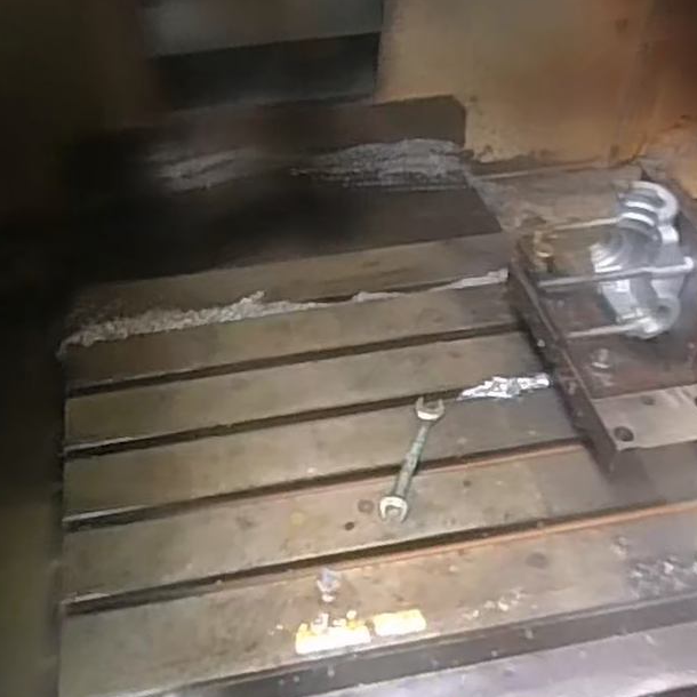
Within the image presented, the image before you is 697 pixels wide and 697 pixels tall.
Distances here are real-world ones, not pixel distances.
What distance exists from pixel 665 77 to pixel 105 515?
6.318ft

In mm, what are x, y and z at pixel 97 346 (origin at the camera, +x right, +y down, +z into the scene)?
(-352, -2, 1149)

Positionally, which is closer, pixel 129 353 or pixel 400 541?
pixel 400 541

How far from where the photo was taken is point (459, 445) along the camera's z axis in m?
1.055

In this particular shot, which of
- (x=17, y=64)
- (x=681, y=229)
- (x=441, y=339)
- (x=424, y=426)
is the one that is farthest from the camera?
(x=17, y=64)

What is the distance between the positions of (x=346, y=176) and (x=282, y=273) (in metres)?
0.898

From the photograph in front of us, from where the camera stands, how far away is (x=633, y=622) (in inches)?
37.12

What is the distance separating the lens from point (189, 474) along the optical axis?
3.329 feet

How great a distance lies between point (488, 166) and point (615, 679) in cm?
155.7

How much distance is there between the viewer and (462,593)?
3.000ft

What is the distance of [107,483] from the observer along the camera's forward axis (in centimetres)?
99.1

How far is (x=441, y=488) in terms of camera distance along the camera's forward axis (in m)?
1.000

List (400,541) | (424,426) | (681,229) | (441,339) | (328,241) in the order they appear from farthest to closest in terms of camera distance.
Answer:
(328,241) → (441,339) → (424,426) → (400,541) → (681,229)

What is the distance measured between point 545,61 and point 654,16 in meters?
0.292

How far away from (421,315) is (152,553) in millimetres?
517

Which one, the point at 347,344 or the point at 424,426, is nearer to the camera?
the point at 424,426

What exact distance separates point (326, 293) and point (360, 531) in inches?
16.20

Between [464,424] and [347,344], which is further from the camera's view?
[347,344]

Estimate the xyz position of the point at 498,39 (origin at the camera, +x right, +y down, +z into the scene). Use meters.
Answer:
(0.368, -0.761, 2.037)

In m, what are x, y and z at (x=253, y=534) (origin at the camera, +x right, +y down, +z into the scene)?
(-0.110, 0.211, 0.964)

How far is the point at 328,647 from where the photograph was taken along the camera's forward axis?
2.864 ft

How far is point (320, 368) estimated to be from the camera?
1131 millimetres

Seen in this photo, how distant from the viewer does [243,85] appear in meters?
1.843
